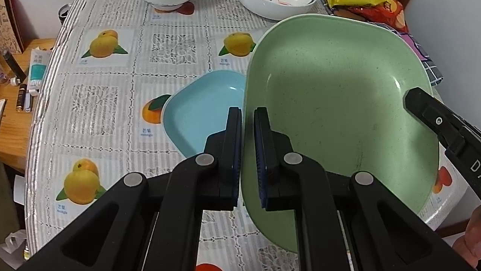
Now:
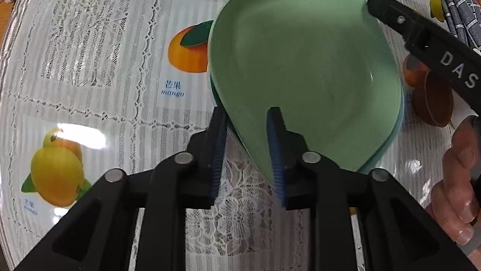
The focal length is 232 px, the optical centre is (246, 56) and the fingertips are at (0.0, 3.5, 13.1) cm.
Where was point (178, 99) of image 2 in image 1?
[150, 137]
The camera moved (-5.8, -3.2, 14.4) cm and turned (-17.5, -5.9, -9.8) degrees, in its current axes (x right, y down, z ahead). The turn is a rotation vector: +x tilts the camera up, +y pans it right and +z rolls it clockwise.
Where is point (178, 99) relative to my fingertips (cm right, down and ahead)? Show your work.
Same point in image 1: (150, 137)
Lens distortion: too large to triangulate
Depth by eye ~ 15.9 cm
Right of the camera ~ -4.9 cm
Down from the camera ~ 3.1 cm
From the fingertips = (right, down, depth) - fingertips = (-4.9, 3.1, 15.9) - (0.0, 3.5, 13.1) = (-4.9, -0.4, 2.8) cm
Would closing now pinch that exact spot? no
